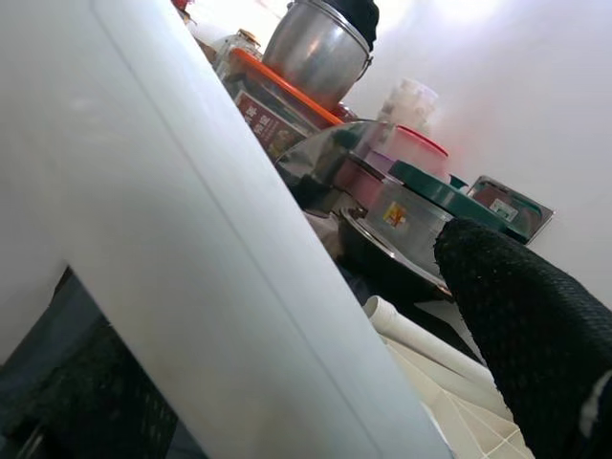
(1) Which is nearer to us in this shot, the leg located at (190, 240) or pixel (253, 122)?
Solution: leg located at (190, 240)
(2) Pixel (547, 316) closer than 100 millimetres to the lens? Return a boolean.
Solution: true
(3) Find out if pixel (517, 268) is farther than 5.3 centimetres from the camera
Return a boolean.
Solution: true
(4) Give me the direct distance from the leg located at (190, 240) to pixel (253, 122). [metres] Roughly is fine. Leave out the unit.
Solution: 1.04
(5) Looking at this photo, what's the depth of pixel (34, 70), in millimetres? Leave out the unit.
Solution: 75
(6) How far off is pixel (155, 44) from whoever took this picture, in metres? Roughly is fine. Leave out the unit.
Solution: 0.07
